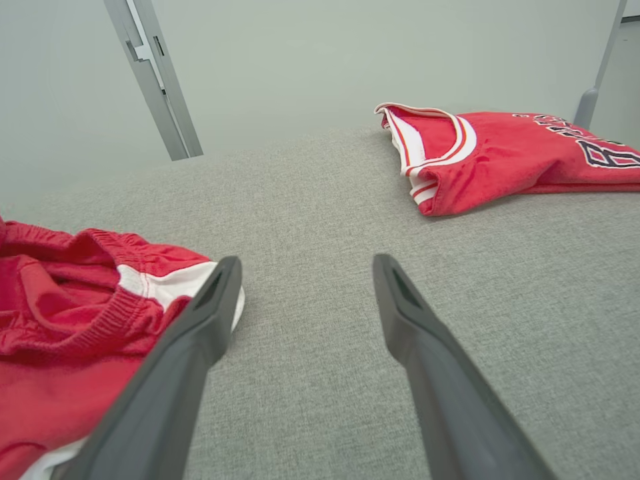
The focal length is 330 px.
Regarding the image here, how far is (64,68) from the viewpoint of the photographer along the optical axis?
586 mm

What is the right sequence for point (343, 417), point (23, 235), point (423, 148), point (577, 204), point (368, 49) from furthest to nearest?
point (368, 49) > point (423, 148) > point (577, 204) > point (23, 235) > point (343, 417)

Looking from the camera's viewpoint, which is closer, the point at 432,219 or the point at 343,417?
the point at 343,417

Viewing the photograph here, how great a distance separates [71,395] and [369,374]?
0.529ft

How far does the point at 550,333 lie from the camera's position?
19.2cm

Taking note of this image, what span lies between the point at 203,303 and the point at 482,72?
87.6 cm

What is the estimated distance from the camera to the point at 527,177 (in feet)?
0.868

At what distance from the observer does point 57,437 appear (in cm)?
14.7

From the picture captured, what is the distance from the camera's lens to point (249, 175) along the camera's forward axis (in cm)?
35.8

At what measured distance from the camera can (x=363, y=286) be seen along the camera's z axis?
0.222 m

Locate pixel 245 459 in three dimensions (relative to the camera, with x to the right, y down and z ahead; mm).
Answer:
(-36, 107, 157)

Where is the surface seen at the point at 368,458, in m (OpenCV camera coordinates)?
(0.023, 0.103, 0.156)

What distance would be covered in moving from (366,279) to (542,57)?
0.840 metres

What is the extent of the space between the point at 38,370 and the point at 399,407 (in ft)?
0.665

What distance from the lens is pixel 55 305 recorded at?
18.0cm

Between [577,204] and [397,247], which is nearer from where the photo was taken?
[397,247]

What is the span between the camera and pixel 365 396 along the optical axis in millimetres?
174
